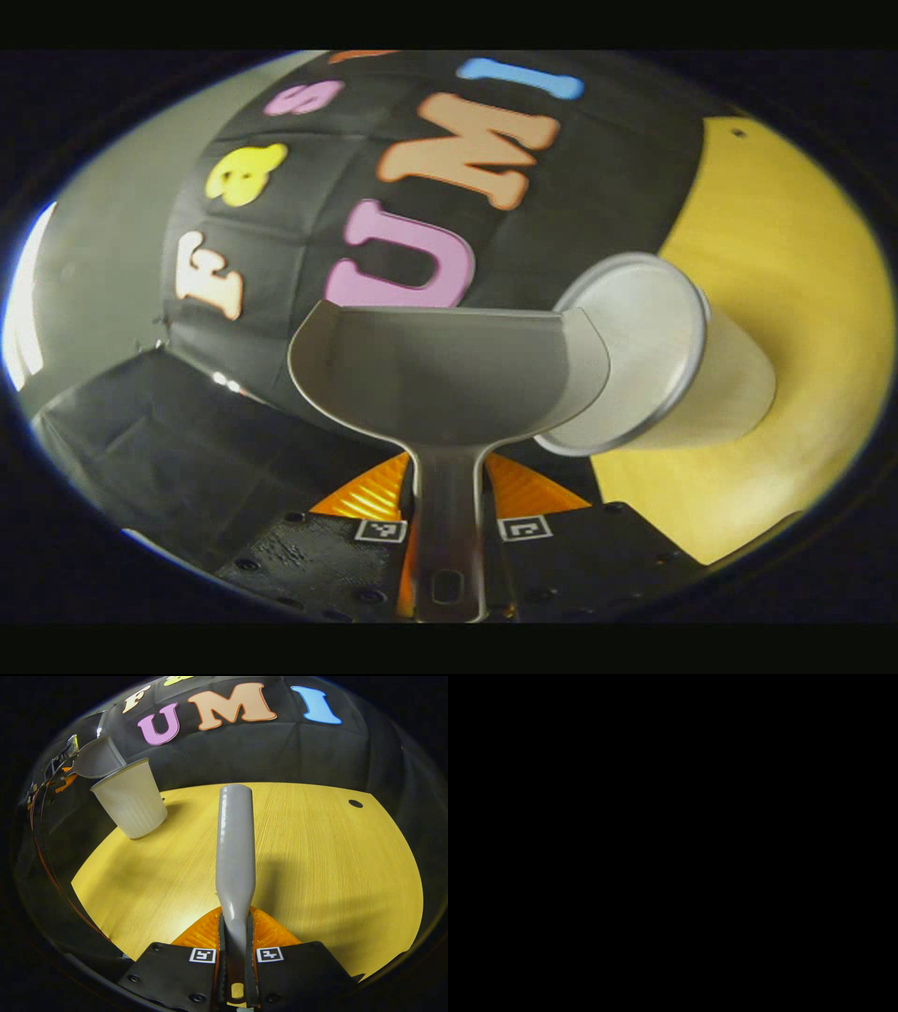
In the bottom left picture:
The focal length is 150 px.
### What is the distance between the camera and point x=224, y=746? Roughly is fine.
0.36 metres

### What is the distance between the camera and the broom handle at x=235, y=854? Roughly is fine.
0.11 metres

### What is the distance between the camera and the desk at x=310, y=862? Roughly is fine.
0.20 metres

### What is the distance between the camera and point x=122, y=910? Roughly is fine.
0.20 metres

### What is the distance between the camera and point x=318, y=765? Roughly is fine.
0.32 metres

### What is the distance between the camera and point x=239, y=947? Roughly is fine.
0.09 metres

